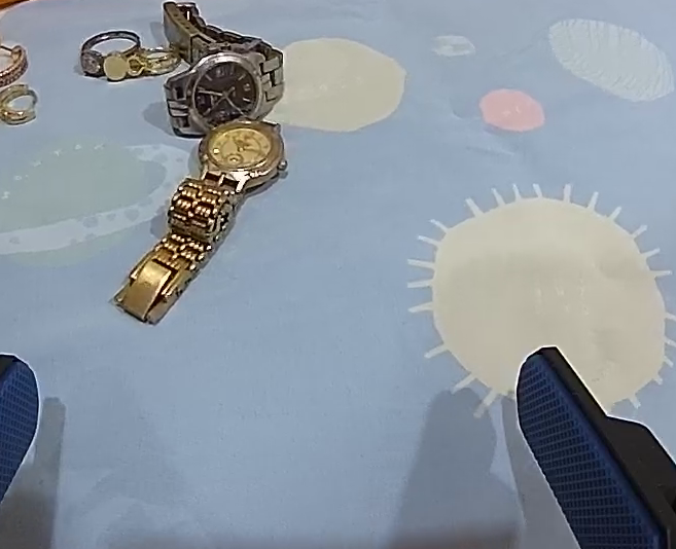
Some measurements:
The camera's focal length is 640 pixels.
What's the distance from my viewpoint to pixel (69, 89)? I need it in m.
0.184 m
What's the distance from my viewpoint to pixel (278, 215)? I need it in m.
0.159 m
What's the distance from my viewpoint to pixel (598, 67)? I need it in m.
0.200 m
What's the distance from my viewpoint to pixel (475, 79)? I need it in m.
0.191 m
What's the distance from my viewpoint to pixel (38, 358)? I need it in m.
0.132 m
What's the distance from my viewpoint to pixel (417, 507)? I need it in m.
0.121 m
